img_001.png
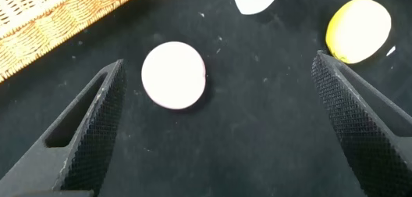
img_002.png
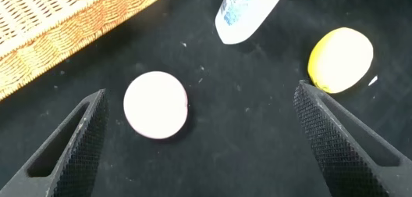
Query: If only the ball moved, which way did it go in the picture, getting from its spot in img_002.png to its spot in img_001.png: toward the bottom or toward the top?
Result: toward the top
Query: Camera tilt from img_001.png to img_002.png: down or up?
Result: up
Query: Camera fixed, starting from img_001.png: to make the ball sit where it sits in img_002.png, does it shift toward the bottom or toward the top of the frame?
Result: toward the bottom
